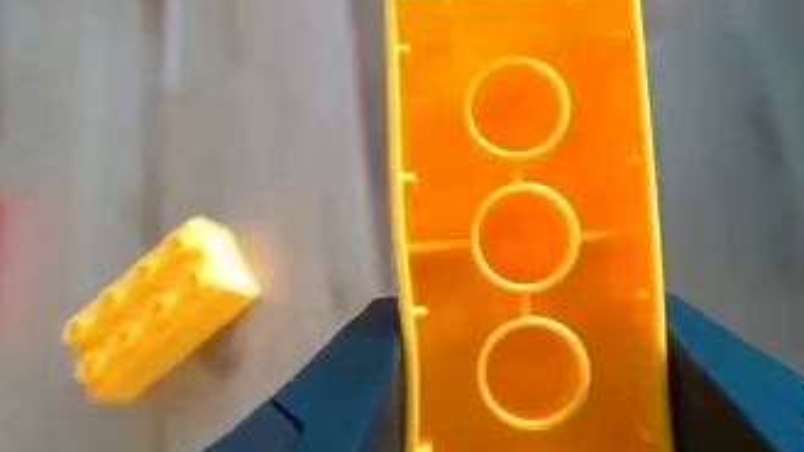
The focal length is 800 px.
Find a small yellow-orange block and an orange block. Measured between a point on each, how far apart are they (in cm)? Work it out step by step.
Small yellow-orange block: at (189, 284), depth ≈ 26.4 cm
Orange block: at (524, 208), depth ≈ 9.5 cm
Offset across the image ≈ 9.9 cm
Depth offset = 26.4 − 9.5 = 16.9 cm
Straight-line distance = √(offset across the image² + depth offset²) = √(9.9² + 16.9²) = 19.6 cm
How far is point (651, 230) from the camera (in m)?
0.09
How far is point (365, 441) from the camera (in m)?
0.07
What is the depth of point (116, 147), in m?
0.33
